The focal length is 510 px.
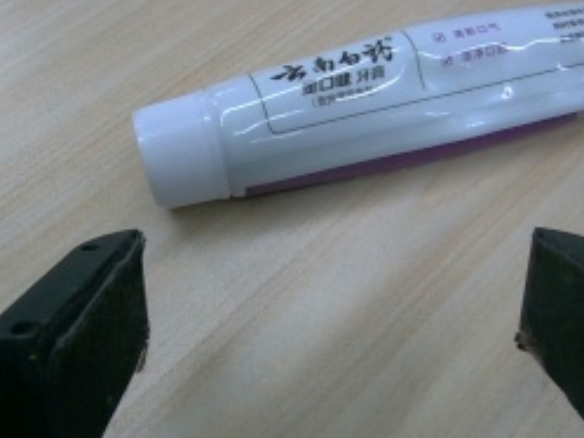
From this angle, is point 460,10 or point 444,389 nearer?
point 444,389

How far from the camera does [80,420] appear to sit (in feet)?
0.231

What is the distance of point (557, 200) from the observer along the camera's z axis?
0.475ft

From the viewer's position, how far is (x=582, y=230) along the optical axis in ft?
0.462

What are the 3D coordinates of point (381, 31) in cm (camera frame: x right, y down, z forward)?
(3.1, -6.5, 17.5)

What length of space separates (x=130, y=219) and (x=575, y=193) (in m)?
0.127

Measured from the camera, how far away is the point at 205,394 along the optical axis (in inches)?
4.71

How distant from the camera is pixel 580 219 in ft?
0.466

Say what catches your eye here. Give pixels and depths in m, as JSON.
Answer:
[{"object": "toothpaste tube", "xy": [453, 90], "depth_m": 0.137}]

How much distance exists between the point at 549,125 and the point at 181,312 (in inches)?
4.67

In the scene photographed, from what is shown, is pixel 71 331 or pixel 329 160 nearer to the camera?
pixel 71 331

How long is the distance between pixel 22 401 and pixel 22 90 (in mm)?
128

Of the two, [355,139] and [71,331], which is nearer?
[71,331]

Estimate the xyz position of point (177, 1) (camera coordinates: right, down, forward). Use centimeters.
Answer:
(-4.1, -7.8, 18.1)

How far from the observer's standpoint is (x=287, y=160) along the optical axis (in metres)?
0.129

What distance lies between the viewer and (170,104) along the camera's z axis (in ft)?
0.425

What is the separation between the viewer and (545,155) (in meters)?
0.152

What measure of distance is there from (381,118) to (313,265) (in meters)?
0.042
